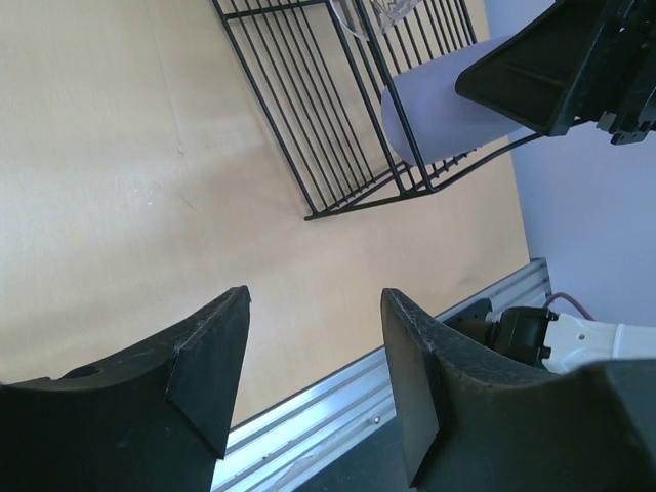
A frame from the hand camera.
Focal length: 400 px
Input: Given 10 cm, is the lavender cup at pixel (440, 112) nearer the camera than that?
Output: no
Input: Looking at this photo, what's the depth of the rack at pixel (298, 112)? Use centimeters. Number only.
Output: 43.9
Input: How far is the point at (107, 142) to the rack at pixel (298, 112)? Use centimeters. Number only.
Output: 19.9
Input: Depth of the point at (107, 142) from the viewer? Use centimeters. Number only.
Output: 31.9
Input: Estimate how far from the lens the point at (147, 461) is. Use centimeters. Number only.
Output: 7.1
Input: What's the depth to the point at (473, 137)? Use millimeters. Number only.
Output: 291
